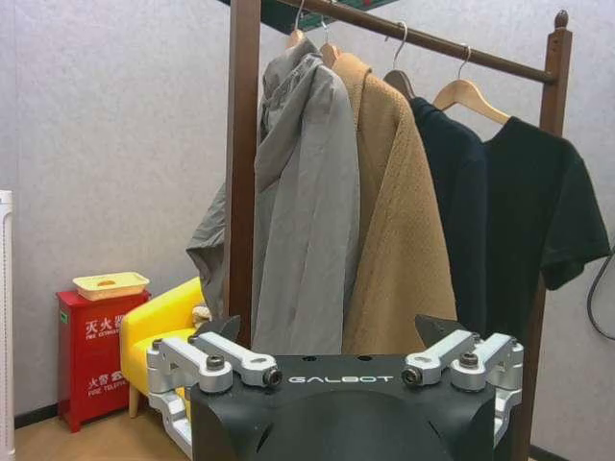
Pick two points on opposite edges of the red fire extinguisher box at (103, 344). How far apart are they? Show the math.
Actual span ≈ 54.5 cm
Edge pixels: (103, 300), (103, 414)
Span in the image = 414 - 300 = 114 px
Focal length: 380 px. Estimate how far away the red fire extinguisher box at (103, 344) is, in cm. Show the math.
Depth = focal length · actual span / span in the image = 380 · 54.5 / 114 = 181.7 cm
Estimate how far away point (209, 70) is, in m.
2.185
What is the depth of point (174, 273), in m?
2.152
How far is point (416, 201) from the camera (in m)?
0.425
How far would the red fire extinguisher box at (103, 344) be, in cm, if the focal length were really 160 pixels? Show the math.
Depth = focal length · actual span / span in the image = 160 · 54.5 / 114 = 76.5 cm
